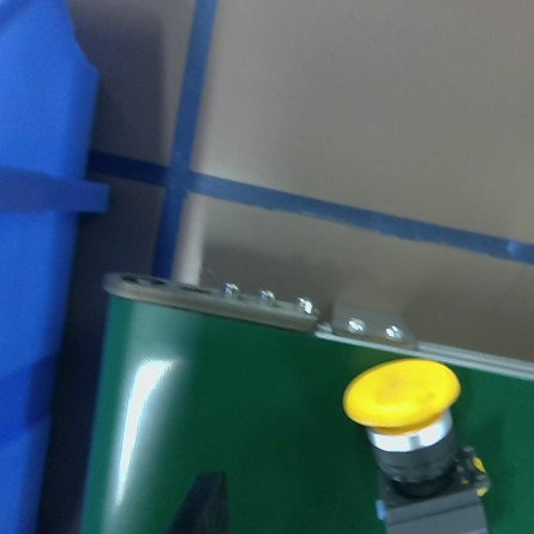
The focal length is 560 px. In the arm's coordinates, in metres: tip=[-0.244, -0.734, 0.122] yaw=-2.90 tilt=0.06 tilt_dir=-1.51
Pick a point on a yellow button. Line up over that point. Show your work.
Yellow button: pixel (401, 395)
Spot straight below the gripper: (382, 436)
Offset right in the image: about 0.007 m
Offset up in the image: about 0.015 m
Image right, in the arm's axes = (cos(yaw), sin(yaw)) = (cos(-2.90), sin(-2.90)) = (-0.971, -0.239)
Image up, in the arm's axes = (-sin(yaw), cos(yaw)) = (0.239, -0.971)
Move = offset right * image right + offset up * image up = 0.007 * (-0.971, -0.239) + 0.015 * (0.239, -0.971) = (-0.003, -0.016) m
Target = tip + move = (-0.244, -0.734) + (-0.003, -0.016) = (-0.247, -0.750) m
Length of the move = sqrt((-0.003)^2 + (-0.016)^2) = 0.016 m
Already lined up (within 0.02 m)? 0.016 < 0.02, so yes
